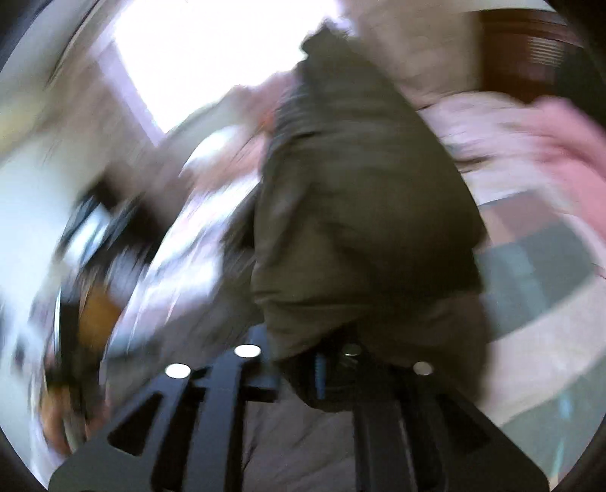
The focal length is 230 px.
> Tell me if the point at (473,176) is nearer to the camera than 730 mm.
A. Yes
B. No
A.
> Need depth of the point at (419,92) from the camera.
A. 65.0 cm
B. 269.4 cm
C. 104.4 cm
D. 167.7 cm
C.
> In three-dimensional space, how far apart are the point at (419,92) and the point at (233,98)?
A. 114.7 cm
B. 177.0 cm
A.
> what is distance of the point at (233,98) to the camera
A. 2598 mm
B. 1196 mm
B.
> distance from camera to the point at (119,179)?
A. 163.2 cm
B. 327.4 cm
A.
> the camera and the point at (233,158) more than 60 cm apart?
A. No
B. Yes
B.
